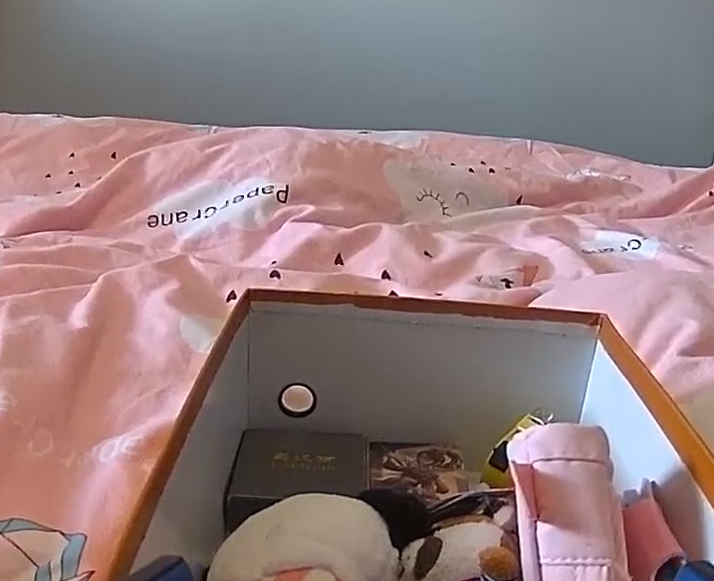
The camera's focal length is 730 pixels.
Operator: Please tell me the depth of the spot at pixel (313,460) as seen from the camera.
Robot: The spot at pixel (313,460) sits about 412 millimetres away.
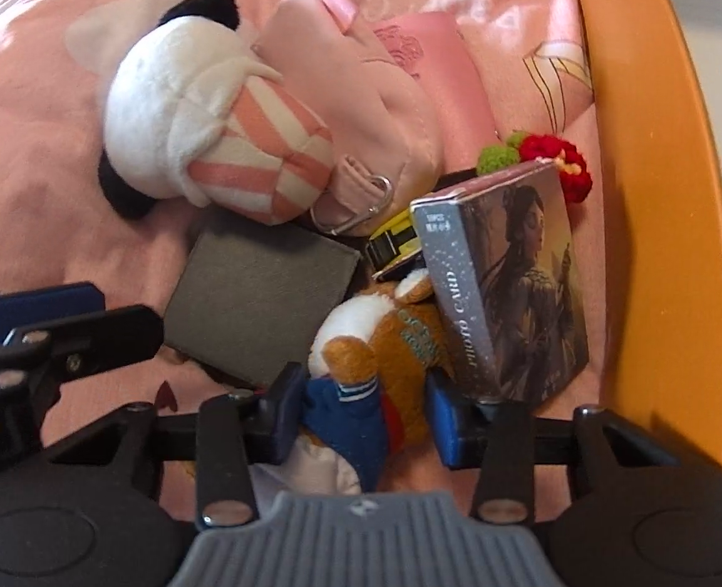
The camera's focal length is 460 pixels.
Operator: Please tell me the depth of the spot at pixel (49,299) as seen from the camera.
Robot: The spot at pixel (49,299) sits about 146 millimetres away.
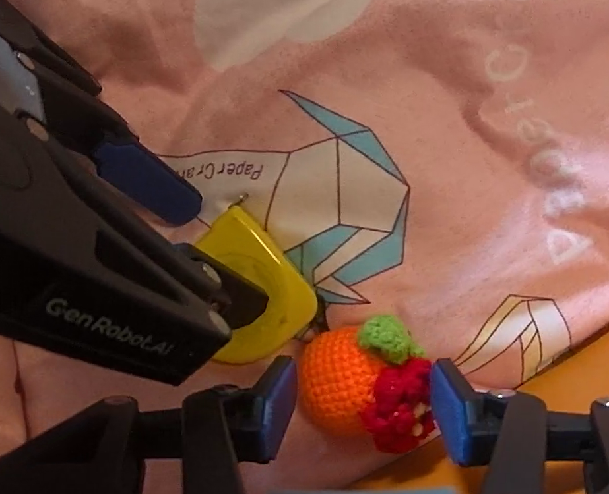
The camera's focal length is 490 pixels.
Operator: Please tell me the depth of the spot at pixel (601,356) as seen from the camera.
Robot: The spot at pixel (601,356) sits about 171 millimetres away.
